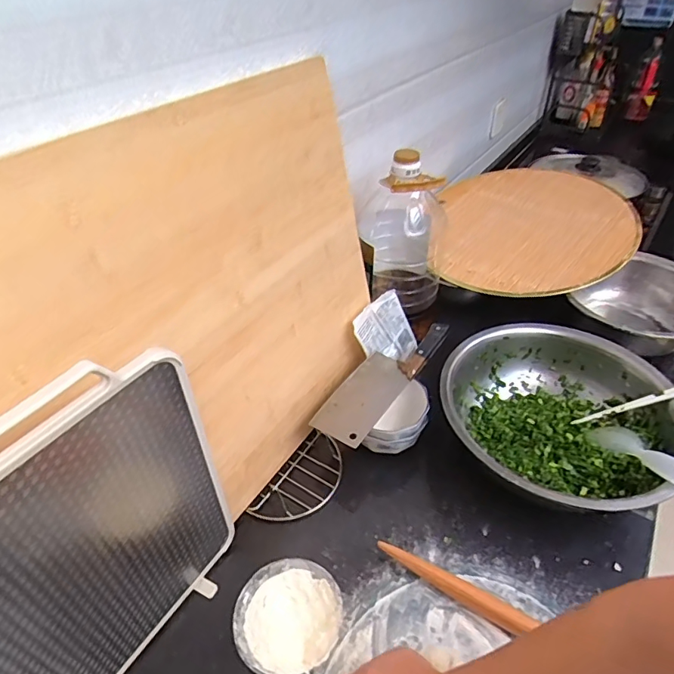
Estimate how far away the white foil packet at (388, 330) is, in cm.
84.2
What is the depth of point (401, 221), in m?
0.778
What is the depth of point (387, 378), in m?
0.735
